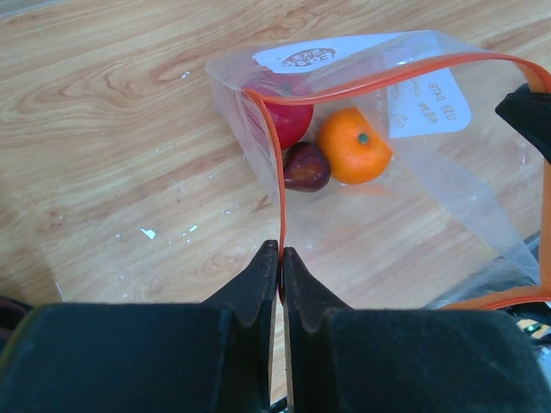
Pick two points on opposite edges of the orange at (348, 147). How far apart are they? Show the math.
Real size ≈ 7.7 cm
Opposite edges: (325, 119), (374, 178)
Size in the image = √((374 − 325)² + (178 − 119)²) = 77 px
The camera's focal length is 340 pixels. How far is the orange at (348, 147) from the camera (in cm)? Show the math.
Distance from the camera = focal length × real size / size in the image = 340 × 7.7 / 77 = 34.0 cm
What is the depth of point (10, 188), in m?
0.29
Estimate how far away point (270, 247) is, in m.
0.14
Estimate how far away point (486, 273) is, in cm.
44.2
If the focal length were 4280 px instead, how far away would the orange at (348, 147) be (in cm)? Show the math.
Distance from the camera = focal length × real size / size in the image = 4280 × 7.7 / 77 = 428.0 cm
